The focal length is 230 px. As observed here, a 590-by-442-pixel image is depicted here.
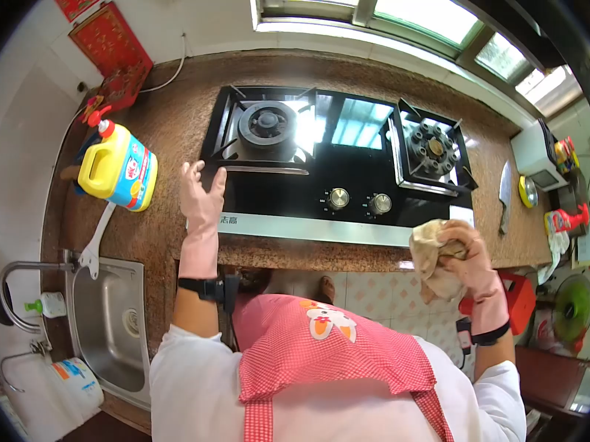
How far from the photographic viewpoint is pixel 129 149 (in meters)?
0.347

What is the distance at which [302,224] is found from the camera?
1.499ft

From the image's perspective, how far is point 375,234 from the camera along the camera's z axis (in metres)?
0.458

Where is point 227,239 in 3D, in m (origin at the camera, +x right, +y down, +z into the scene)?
(-0.145, 0.039, 0.469)

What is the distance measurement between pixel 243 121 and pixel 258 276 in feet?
2.537

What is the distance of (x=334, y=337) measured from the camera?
0.694ft

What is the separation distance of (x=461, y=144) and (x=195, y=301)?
0.704 m

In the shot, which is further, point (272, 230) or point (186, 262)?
point (272, 230)

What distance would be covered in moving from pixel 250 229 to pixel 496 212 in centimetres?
74.0

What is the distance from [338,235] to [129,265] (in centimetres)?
51.1

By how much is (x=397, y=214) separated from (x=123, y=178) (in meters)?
1.219

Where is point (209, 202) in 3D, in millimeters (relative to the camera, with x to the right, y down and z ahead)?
(-140, -31, 351)

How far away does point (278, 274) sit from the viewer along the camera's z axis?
3.773 ft

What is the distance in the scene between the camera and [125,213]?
1.531ft

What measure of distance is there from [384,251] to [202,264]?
1.223 feet

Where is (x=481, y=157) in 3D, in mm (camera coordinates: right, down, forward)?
(620, -220, 537)

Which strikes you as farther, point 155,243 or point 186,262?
point 155,243

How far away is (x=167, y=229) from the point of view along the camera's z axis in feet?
1.531

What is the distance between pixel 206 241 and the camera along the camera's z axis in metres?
0.347

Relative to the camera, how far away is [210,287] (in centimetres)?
34.6
